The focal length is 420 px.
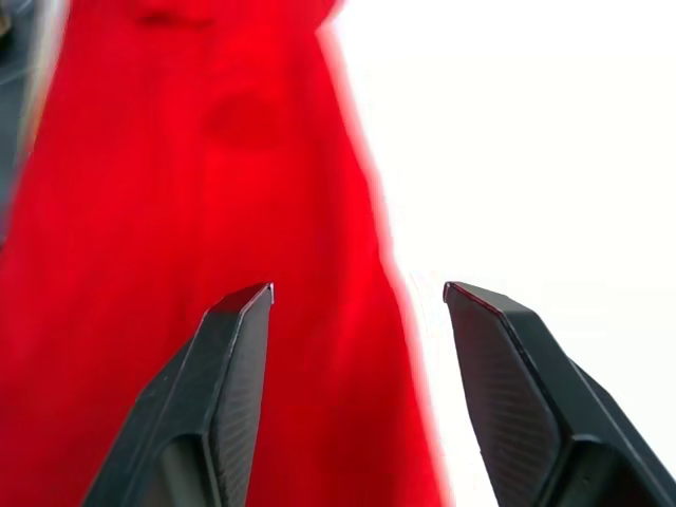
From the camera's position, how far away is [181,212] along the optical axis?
6.52 inches

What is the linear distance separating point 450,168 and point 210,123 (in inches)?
4.80

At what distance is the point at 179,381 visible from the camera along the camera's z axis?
6.3 cm

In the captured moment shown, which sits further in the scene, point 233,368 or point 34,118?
point 34,118

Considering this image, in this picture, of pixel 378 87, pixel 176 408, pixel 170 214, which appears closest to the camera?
pixel 176 408

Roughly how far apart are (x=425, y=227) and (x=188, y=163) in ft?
0.354

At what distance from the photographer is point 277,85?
0.222 meters

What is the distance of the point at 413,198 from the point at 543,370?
14.0cm

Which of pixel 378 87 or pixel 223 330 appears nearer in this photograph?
pixel 223 330

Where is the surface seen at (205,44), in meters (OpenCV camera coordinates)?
(-0.073, -0.116, 0.228)

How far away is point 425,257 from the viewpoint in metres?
0.177

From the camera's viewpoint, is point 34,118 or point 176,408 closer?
point 176,408

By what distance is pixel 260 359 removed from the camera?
0.084 metres

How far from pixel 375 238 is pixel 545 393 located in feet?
0.400

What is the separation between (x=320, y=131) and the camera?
20.7 cm

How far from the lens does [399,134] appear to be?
8.58 inches

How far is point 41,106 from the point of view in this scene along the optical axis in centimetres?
20.4

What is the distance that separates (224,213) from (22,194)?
88 millimetres

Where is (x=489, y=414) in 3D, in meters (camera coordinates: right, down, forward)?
(0.028, 0.029, 0.075)

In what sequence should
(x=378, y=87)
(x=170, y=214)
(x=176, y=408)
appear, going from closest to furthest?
(x=176, y=408) < (x=170, y=214) < (x=378, y=87)

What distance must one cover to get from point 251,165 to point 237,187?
1.7 centimetres

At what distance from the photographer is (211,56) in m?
0.225

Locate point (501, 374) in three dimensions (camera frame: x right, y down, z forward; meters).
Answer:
(0.028, 0.021, 0.071)
